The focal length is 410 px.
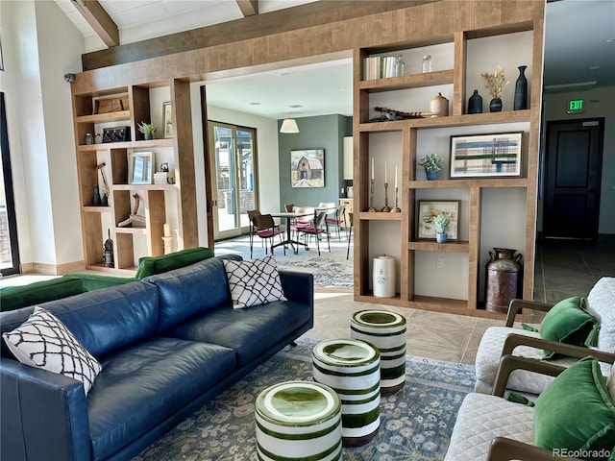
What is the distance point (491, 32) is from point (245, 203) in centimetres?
729

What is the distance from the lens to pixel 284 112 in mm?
10086

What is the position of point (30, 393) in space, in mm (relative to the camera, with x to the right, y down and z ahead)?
(-1025, 602, 1510)

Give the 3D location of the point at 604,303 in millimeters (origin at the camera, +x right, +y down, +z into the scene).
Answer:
(1420, 351, 1949)

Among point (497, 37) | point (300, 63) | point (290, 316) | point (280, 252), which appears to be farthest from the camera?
point (280, 252)

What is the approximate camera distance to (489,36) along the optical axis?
382 cm

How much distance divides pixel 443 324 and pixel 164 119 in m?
4.39

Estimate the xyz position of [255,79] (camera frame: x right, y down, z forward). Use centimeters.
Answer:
(-83, -240, 648)

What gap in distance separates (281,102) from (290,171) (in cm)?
265

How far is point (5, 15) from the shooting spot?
5.59 metres

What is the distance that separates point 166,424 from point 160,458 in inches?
9.7

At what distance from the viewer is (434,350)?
3.18 meters

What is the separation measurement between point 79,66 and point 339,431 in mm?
6476

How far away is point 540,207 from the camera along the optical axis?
8375mm

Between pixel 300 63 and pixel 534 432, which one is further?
pixel 300 63

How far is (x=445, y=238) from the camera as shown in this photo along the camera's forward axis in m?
4.00

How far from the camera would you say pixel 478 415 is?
1.54 m

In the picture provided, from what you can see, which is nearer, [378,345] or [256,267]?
[378,345]

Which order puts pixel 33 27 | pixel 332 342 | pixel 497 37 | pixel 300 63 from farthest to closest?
pixel 33 27
pixel 300 63
pixel 497 37
pixel 332 342

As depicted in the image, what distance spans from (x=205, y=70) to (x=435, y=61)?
2.63 m

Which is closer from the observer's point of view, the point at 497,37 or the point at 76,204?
the point at 497,37

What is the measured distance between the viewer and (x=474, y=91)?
3875mm

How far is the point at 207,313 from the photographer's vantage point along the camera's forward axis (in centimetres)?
281
